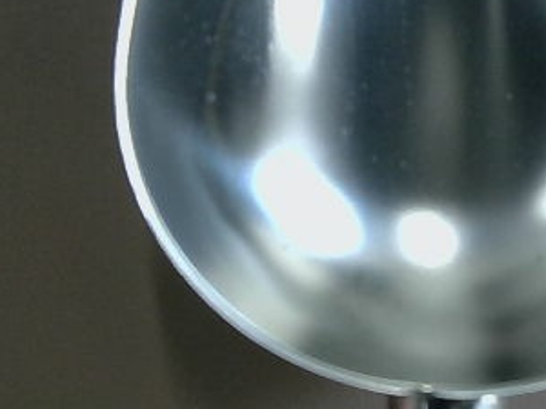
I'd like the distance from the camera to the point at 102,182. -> The camera is 0.162 m from the point at 102,182.
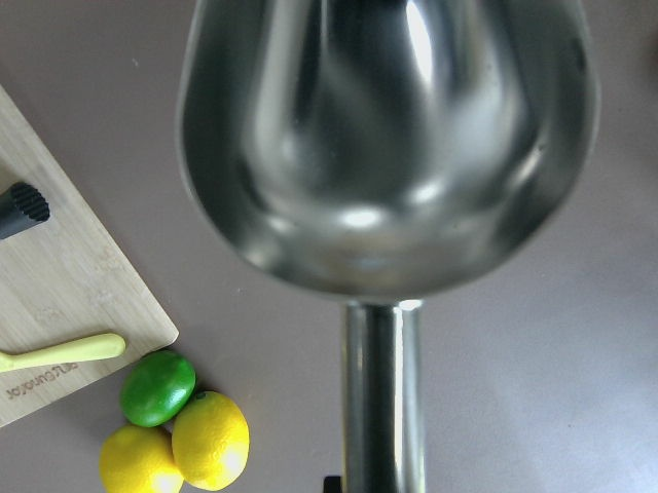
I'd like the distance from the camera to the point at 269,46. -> The camera is 0.125 m from the point at 269,46.
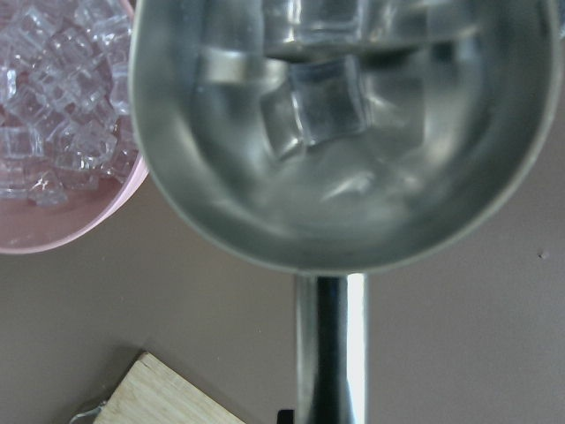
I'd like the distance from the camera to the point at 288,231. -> The camera is 0.110 m from the point at 288,231.
